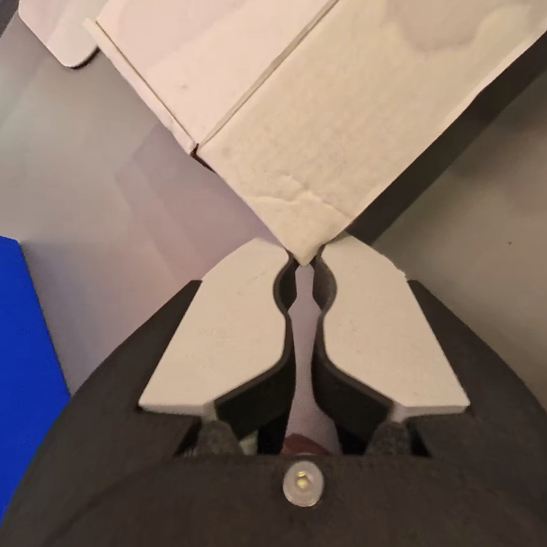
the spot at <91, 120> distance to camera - 24.9 centimetres
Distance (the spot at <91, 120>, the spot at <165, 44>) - 15.7 centimetres
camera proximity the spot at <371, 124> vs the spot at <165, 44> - the spot at <371, 124>
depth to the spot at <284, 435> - 14.4 centimetres
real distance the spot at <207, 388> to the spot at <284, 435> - 8.9 centimetres
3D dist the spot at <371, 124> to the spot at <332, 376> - 7.5 centimetres
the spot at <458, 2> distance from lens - 8.9 centimetres
